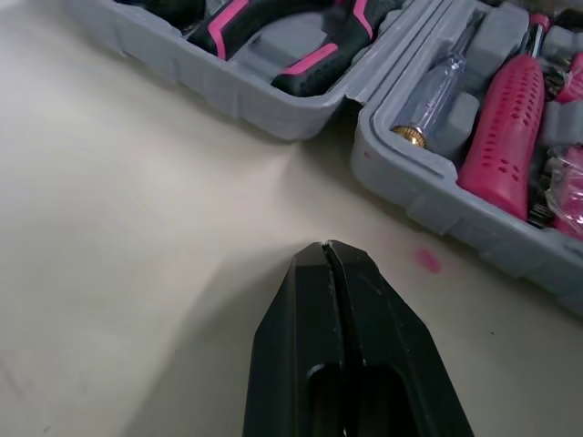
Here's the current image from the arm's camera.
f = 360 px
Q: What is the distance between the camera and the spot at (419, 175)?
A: 9.6 centimeters
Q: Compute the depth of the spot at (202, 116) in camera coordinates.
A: 11.9 centimeters
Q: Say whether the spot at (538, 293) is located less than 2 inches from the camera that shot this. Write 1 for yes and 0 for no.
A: 0
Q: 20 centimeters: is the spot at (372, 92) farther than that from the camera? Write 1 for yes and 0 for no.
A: 0
